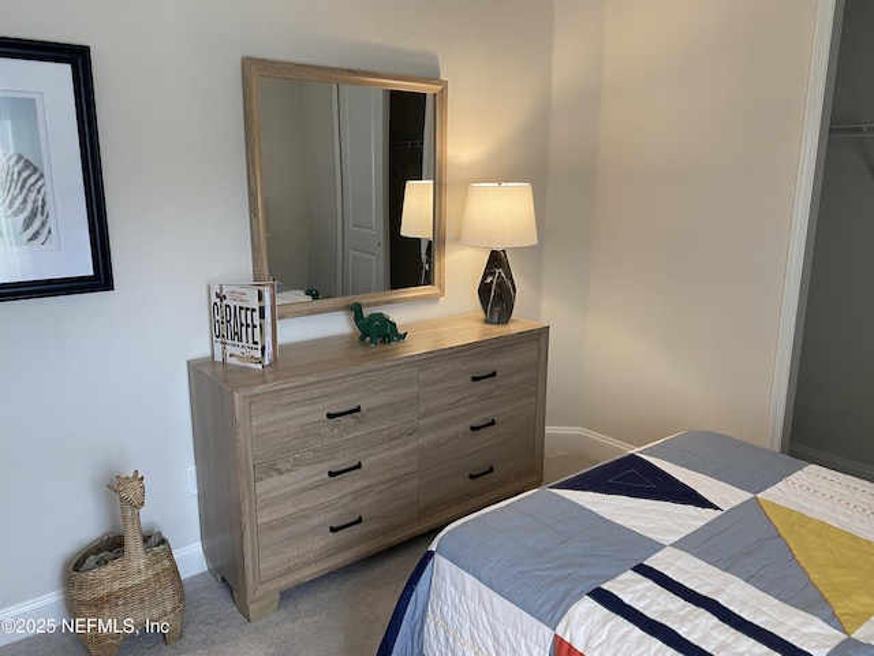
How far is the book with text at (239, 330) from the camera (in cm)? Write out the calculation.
Edge pixels: (249, 282), (249, 367)
Actual size ≈ 28.6 cm
Size in the image = 367 − 282 = 85 px
Focal length ≈ 680 px
Distance = focal length × actual size ÷ size in the image = 680 × 28.6 ÷ 85 = 228.8 cm
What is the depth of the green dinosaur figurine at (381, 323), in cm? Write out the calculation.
Edge pixels: (350, 310), (407, 334)
Actual size ≈ 23.4 cm
Size in the image = √((407 − 350)² + (334 − 310)²) = 62 px
Distance = focal length × actual size ÷ size in the image = 680 × 23.4 ÷ 62 = 256.6 cm
